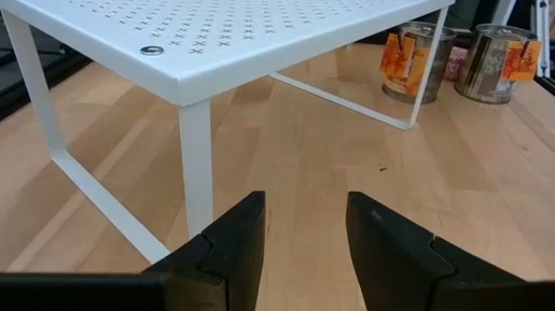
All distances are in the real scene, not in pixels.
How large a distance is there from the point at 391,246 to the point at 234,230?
0.034 meters

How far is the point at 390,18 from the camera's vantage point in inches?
9.89

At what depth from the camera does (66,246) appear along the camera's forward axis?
0.822 ft

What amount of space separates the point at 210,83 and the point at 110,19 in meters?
0.086

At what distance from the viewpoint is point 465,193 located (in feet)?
1.076

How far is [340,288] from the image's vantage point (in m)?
0.238

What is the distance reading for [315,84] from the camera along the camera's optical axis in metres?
0.514

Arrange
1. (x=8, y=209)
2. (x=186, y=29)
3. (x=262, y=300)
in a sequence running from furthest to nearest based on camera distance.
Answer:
(x=8, y=209)
(x=262, y=300)
(x=186, y=29)

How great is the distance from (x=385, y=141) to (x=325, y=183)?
10.9cm

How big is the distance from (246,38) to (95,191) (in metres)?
0.207

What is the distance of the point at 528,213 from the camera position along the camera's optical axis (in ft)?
1.022

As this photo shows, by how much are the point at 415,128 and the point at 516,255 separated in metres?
0.187

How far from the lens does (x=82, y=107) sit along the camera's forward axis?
0.419 meters

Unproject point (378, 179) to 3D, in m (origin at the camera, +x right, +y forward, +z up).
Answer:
(0.097, 0.338, -0.023)

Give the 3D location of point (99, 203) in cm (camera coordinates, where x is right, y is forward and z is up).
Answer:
(-14.6, 28.5, -4.0)

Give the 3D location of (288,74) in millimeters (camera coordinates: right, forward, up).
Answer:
(16, 533, 124)

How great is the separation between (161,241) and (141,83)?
6.06 inches

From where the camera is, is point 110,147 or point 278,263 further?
point 110,147

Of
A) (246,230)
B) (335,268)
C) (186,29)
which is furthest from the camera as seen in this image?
(335,268)

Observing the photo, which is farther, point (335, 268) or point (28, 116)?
point (28, 116)

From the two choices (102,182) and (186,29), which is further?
(102,182)

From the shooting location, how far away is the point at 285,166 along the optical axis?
0.345 meters

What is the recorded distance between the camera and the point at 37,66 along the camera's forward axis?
264 millimetres
